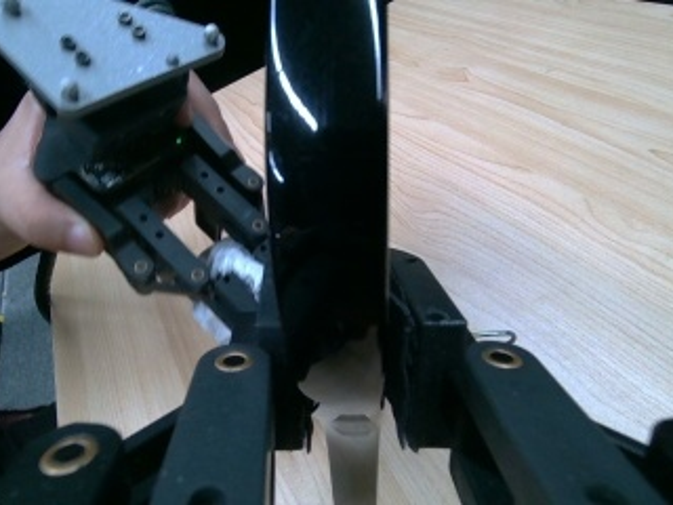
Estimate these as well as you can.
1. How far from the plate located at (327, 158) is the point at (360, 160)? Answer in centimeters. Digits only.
0.4
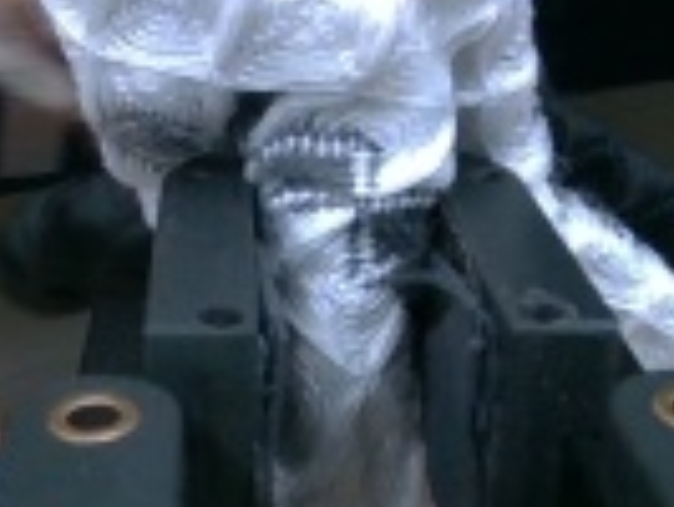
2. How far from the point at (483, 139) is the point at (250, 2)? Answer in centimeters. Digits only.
2.5
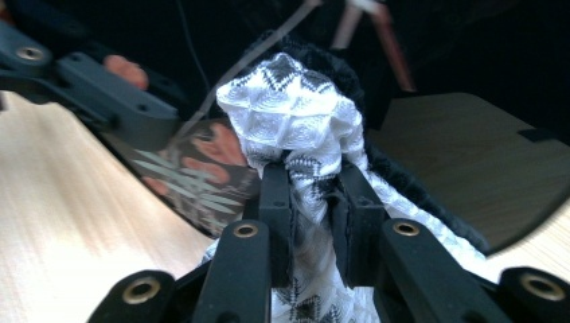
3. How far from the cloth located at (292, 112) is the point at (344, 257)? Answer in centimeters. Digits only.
4.1
